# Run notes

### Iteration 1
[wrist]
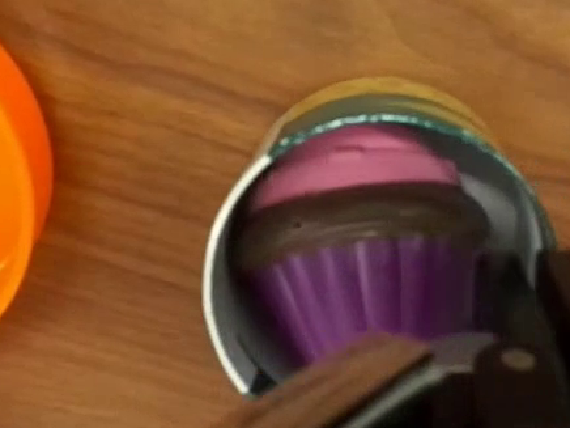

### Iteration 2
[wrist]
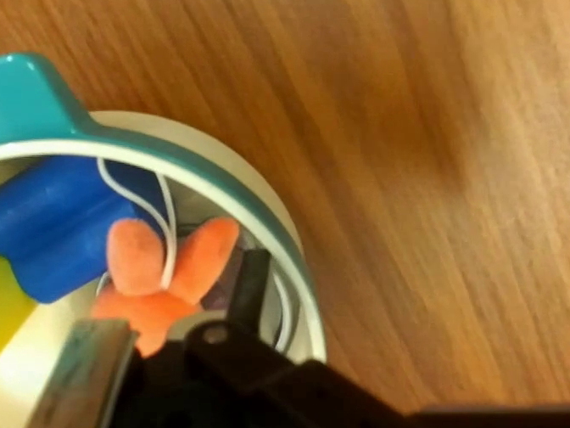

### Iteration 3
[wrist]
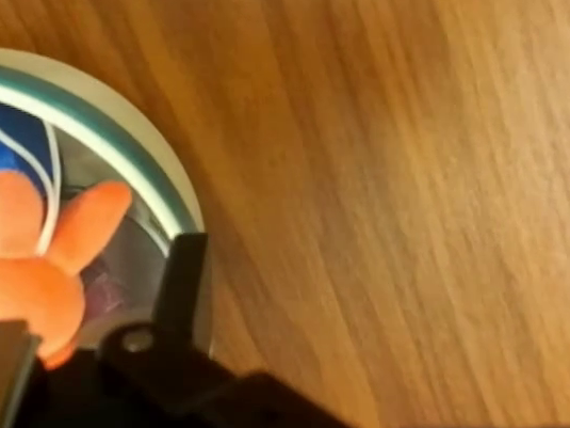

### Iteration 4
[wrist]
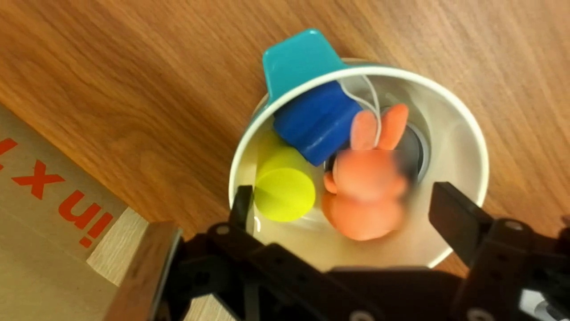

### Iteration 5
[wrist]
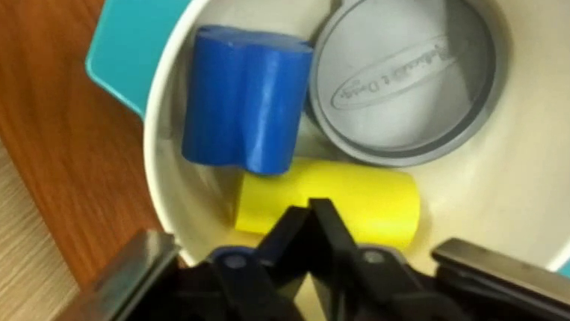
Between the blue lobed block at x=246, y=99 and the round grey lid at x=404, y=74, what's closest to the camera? The blue lobed block.
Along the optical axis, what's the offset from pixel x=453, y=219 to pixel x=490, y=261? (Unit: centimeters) -7.8 centimeters.
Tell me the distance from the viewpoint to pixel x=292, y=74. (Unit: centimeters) 15.9 centimeters.
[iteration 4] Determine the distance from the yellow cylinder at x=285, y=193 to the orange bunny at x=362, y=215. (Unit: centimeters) 5.4 centimeters.
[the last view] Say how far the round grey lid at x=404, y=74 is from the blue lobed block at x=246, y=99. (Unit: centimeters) 6.8 centimeters.
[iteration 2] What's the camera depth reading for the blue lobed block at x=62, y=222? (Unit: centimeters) 16.8 centimeters.
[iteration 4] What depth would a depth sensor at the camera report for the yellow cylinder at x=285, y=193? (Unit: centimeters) 15.9 centimeters.
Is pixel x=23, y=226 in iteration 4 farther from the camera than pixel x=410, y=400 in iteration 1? Yes.
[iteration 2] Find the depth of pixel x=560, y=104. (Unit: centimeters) 20.1 centimeters.
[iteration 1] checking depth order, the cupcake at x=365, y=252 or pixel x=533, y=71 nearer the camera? The cupcake at x=365, y=252.
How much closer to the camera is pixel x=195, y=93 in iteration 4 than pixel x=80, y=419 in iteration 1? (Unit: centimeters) 5.0 centimeters.
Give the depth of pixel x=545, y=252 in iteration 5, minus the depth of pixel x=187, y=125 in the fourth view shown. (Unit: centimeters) -4.3 centimeters.
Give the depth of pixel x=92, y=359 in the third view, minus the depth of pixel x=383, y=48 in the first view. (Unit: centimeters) -10.5 centimeters.
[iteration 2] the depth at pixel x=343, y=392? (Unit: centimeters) 9.1 centimeters.
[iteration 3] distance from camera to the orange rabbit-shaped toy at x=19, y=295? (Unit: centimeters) 19.3 centimeters.
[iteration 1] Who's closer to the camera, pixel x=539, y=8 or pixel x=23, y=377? Pixel x=539, y=8.
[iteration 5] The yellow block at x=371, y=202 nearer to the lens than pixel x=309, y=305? No.
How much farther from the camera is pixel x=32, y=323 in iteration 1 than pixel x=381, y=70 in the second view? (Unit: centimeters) 4.8 centimeters.
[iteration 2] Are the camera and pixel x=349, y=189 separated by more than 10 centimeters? Yes.
